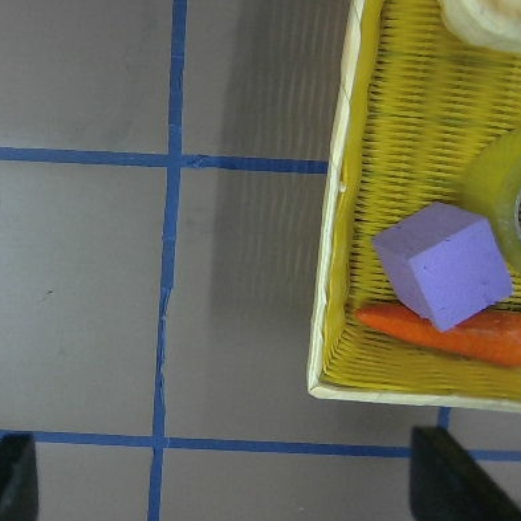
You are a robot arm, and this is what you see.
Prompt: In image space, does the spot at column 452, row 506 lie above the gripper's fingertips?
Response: No.

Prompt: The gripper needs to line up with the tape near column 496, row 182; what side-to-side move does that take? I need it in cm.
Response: My estimate is 21.2 centimetres to the right.

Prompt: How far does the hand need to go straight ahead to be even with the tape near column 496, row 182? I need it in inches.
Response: Approximately 11.0 inches.

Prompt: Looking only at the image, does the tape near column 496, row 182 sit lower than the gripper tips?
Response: No.

